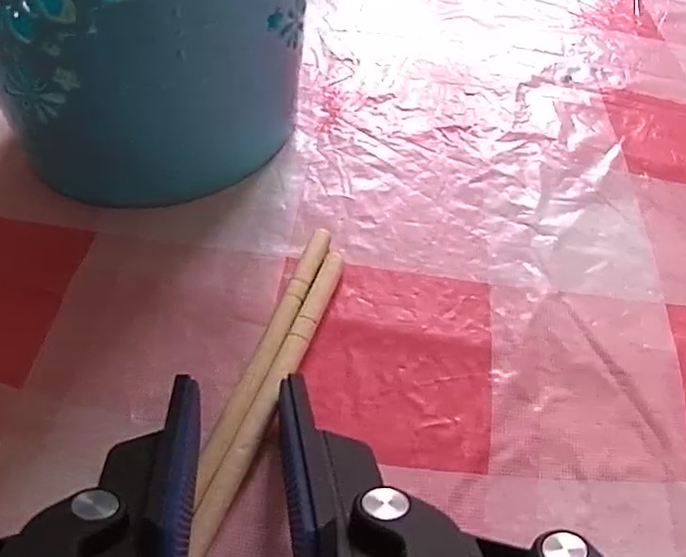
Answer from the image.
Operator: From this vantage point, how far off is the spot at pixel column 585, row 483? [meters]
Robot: The spot at pixel column 585, row 483 lies at roughly 0.120 m from the camera.
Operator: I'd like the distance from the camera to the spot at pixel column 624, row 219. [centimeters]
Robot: From the lens, the spot at pixel column 624, row 219 is about 17.2 cm away.
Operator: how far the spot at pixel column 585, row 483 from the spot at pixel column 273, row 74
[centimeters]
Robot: The distance separating the spot at pixel column 585, row 483 and the spot at pixel column 273, row 74 is roughly 13.3 cm.
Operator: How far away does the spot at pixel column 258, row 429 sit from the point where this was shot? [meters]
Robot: The spot at pixel column 258, row 429 is at a depth of 0.124 m.
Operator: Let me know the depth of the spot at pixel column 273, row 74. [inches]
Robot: In camera coordinates, the spot at pixel column 273, row 74 has a depth of 6.0 in.
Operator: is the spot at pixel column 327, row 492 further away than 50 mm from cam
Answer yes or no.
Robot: Yes
